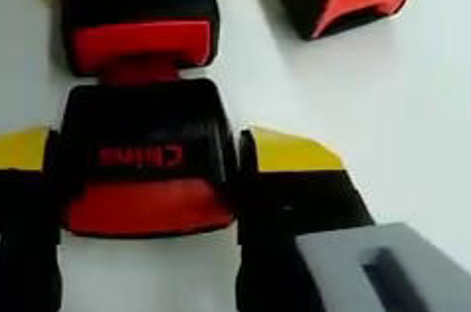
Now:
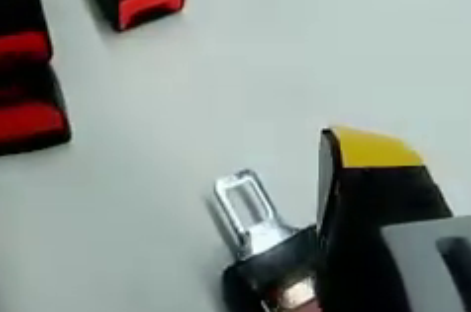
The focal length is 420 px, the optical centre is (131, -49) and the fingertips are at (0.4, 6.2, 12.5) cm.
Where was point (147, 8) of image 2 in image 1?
[358, 9]
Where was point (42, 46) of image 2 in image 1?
[203, 45]
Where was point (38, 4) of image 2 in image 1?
out of view
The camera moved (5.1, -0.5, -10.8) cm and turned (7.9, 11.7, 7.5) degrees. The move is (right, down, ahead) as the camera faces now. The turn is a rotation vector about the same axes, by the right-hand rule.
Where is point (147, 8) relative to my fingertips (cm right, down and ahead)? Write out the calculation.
Same point in image 1: (358, 9)
Lens distortion: too large to triangulate
Estimated depth: about 26.2 cm
Right of the camera = (x - centre x) * depth / focal length = (147 - 131) * 26.2 / 420 = 1.0 cm
Down from the camera = (y - centre y) * depth / focal length = (8 - (-49)) * 26.2 / 420 = 3.6 cm
Offset = (right, down, depth) - fingertips = (1.0, 3.6, 26.2) - (0.4, 6.2, 12.5) = (0.6, -2.6, 13.7) cm
Between the fingers? no
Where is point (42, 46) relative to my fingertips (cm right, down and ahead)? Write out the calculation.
Same point in image 1: (203, 45)
Lens distortion: small
With the camera's turn undone = (203, 45) rotated by (-7.9, -11.7, -7.5) degrees = (134, 101)
Disparity in x = 134 - 42 = 92 px
Pixels from centre = 134 - 131 = 3 px
Depth = (focal length * move right - pixels from centre * move ahead) / disparity = (420 * 5.1 - 3 * (-10.8)) / 92 = (2142 - (-32.4)) / 92 = 2174.4 / 92 = 23.6 cm
Right of the camera: about -5.2 cm
Down from the camera: about 5.6 cm
Offset = (right, down, depth) - fingertips = (-5.2, 5.6, 23.6) - (0.4, 6.2, 12.5) = (-5.6, -0.6, 11.1) cm
Between the fingers? no
